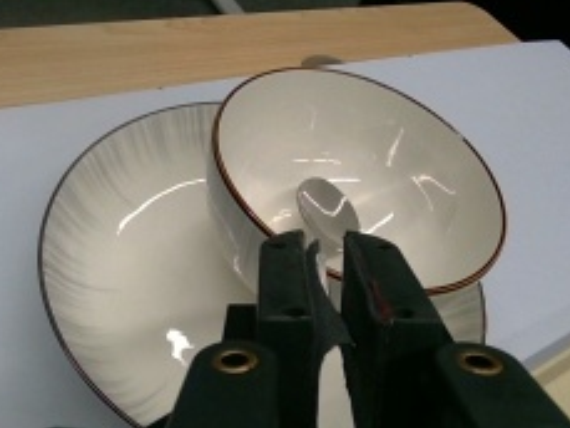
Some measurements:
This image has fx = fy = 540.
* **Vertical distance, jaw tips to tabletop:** 10.9 centimeters
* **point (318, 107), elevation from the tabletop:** 6.0 centimeters
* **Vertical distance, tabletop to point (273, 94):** 6.5 centimeters
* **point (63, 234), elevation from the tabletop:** 2.5 centimeters
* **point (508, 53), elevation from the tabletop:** 0.0 centimeters
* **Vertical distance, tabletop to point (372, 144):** 5.3 centimeters
